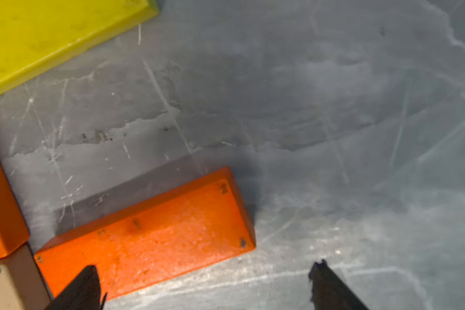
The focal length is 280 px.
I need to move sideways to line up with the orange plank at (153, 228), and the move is 2.2 centimetres left.
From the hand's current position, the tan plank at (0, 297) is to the left.
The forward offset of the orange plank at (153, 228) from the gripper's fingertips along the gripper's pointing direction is 1.8 centimetres.
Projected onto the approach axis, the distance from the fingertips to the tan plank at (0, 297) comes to 1.5 centimetres.
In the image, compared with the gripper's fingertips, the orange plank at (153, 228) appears higher.
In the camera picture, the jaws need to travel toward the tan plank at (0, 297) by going down.
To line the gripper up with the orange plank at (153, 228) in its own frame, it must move 0.4 centimetres up.
